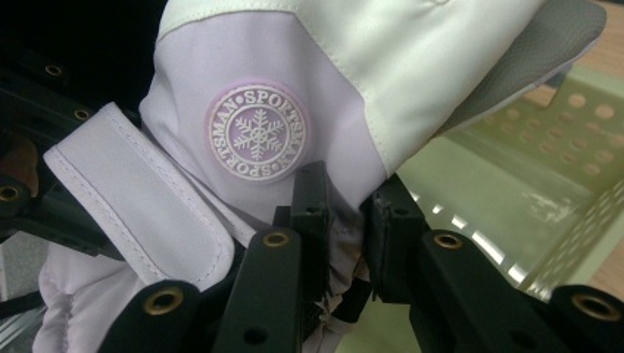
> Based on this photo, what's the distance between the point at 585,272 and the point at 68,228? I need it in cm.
20.2 cm
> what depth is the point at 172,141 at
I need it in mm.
89 mm
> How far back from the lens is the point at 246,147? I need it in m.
0.083 m
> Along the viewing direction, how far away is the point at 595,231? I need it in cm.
16.5 cm
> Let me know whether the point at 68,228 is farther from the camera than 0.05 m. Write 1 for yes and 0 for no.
1
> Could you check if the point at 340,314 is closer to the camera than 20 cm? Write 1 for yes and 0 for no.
1
